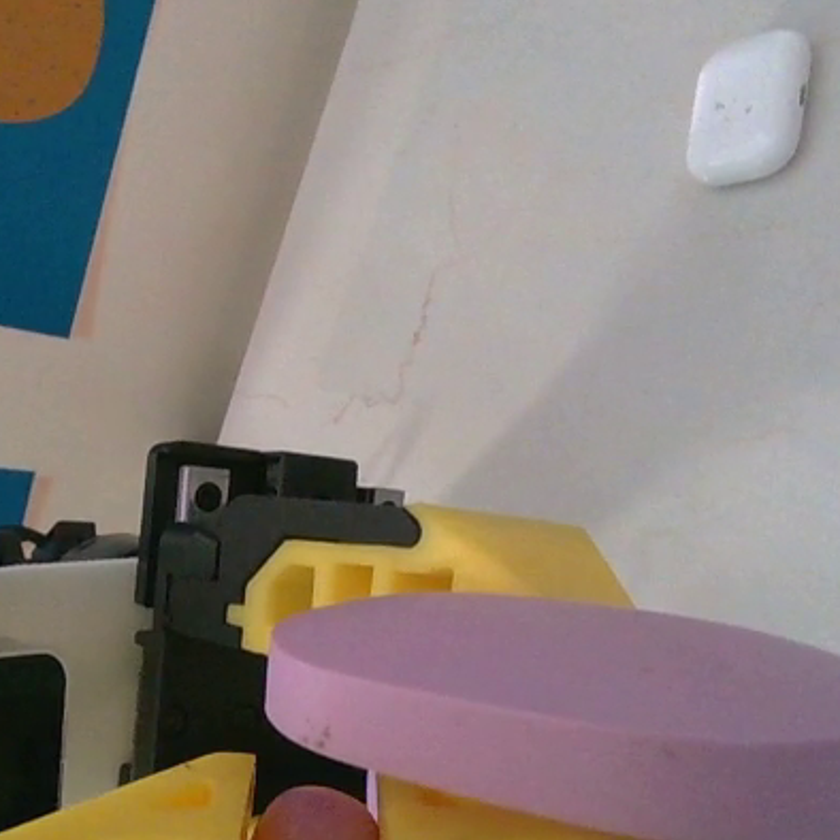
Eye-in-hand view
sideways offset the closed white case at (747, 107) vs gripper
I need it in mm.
Right 178 mm.
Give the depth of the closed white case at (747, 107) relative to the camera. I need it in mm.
Approx. 342 mm.
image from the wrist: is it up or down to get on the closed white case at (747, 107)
Up.
